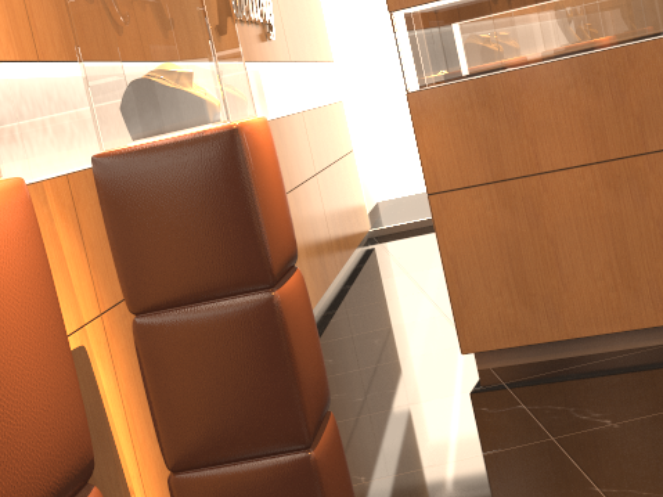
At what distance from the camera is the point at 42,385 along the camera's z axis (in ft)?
5.69

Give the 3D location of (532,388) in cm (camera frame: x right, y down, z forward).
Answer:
(93, 65, 569)

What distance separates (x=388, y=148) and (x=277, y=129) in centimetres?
415

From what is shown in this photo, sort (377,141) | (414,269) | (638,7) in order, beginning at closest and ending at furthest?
(638,7) < (414,269) < (377,141)

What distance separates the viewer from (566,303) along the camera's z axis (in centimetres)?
601

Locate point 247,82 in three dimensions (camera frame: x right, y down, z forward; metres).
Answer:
(-0.27, -0.52, 3.85)

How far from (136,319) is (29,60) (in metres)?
1.13

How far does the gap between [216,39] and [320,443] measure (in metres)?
1.24

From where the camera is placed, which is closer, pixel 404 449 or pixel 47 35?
pixel 47 35

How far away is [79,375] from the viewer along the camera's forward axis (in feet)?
13.4

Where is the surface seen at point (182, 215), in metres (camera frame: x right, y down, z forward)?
(-0.43, -0.10, 3.53)

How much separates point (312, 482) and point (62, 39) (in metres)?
1.99

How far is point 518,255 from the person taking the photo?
6032mm

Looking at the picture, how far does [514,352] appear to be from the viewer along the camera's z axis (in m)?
6.19

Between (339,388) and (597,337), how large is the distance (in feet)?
4.55

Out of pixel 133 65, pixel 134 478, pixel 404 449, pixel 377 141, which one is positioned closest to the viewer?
pixel 133 65

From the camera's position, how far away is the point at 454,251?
20.1 feet

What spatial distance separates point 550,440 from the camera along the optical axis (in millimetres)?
4877

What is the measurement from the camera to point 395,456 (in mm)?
5132

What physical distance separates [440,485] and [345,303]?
450 cm

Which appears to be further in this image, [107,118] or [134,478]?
[134,478]

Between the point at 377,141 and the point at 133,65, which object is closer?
the point at 133,65

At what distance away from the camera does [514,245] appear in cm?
603
